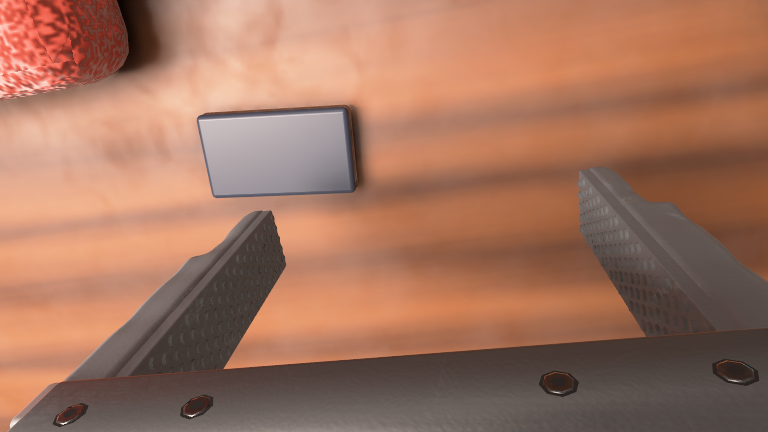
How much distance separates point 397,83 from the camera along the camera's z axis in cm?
22.3

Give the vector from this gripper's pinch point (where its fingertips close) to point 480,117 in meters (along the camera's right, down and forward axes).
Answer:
(0.029, -0.046, 0.040)

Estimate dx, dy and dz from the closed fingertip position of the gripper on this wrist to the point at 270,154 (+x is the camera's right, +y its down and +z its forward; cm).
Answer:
(-6.6, -3.0, 4.4)

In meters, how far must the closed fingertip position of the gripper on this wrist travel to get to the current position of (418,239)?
0.07

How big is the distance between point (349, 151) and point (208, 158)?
0.07m

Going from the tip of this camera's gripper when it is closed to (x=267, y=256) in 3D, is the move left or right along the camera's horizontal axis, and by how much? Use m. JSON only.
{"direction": "left", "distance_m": 0.056}

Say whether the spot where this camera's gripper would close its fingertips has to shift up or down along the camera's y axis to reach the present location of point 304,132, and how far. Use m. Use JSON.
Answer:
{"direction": "up", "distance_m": 0.039}

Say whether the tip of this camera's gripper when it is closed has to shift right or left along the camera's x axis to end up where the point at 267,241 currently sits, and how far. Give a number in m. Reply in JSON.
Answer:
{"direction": "left", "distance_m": 0.056}

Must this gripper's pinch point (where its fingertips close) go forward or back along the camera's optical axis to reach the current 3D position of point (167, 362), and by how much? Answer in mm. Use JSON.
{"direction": "back", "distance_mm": 70}

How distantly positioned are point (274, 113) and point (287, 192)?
37 mm

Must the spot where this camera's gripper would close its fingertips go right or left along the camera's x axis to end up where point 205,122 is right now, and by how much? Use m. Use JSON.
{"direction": "left", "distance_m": 0.094}

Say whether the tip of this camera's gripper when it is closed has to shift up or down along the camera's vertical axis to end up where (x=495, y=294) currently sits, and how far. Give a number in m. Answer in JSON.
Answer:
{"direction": "down", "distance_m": 0.038}

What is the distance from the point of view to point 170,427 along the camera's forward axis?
7.0 centimetres

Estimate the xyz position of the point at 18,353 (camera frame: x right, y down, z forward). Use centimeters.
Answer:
(-22.0, 8.3, 30.3)

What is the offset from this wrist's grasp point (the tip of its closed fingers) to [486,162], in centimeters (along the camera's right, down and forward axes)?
(3.3, -2.6, 4.7)

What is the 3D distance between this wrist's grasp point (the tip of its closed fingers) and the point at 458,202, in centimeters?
6.0

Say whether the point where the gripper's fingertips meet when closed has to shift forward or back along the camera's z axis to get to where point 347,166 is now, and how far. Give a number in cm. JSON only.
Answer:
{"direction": "forward", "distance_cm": 4.3}

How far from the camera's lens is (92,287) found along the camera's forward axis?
28.0cm

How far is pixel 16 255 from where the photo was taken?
10.88 inches

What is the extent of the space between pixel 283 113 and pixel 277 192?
0.123 ft
